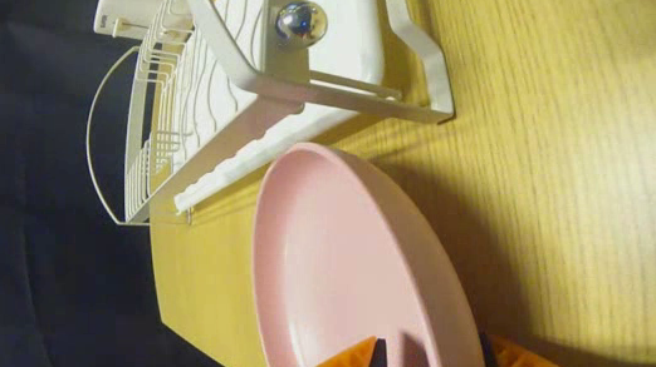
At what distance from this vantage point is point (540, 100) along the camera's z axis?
14.0 centimetres

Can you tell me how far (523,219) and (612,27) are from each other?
93mm

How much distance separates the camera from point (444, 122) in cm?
18.1

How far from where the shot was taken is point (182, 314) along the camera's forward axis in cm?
55.4

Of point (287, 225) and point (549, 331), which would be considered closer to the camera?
point (549, 331)

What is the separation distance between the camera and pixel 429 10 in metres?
0.189

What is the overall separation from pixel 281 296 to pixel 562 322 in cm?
18.5

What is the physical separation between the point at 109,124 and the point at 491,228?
1099 mm

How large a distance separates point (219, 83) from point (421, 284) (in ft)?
1.134

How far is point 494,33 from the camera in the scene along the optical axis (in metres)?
0.157

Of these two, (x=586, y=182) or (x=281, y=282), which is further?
(x=281, y=282)

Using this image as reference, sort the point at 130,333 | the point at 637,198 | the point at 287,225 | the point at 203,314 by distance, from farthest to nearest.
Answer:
the point at 130,333 → the point at 203,314 → the point at 287,225 → the point at 637,198

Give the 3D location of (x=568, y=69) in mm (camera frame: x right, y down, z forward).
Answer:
(88, -50, 129)

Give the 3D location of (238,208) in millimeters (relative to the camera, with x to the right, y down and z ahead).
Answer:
(-80, 25, 358)

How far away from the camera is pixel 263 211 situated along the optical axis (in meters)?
0.250

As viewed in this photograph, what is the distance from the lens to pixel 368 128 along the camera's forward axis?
22.6 cm

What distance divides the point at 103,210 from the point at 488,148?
106.1 cm

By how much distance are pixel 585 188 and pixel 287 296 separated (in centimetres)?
20.5

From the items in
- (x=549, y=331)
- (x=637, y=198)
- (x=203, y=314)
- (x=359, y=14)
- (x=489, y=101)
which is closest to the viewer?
(x=637, y=198)

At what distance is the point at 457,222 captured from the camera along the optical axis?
0.577ft

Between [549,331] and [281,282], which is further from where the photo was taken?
[281,282]

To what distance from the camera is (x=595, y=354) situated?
0.387 ft

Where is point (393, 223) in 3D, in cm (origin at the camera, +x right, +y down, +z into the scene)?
(2.0, 1.4, 12.6)
